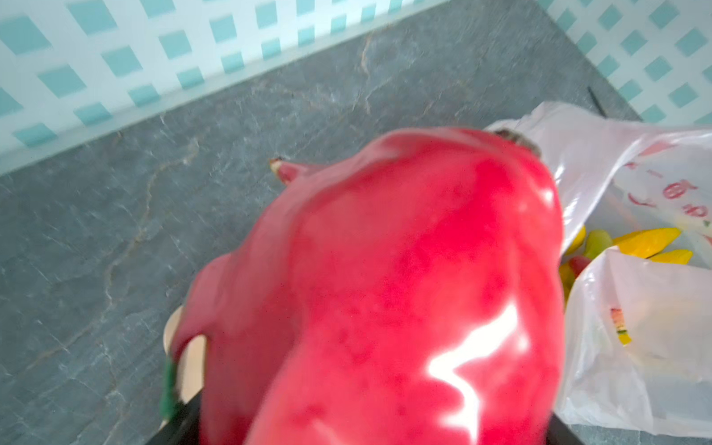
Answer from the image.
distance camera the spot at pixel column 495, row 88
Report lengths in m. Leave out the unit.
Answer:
0.491
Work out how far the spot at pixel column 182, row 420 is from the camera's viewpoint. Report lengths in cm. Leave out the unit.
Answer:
7.4
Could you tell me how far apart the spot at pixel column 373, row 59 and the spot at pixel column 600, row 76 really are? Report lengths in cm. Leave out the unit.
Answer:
43.4
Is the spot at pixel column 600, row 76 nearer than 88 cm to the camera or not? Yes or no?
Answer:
yes
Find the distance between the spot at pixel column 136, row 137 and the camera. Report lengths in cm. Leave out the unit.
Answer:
36.5
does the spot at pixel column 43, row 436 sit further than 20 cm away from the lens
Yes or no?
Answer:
yes
